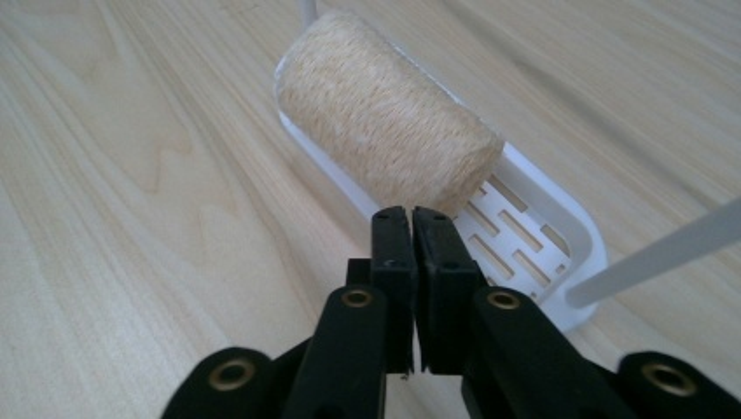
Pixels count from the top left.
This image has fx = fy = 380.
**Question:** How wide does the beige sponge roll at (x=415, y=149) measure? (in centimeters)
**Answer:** 4.4

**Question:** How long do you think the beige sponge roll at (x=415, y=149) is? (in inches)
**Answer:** 3.4

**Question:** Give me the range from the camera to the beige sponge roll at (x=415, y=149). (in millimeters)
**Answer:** 128

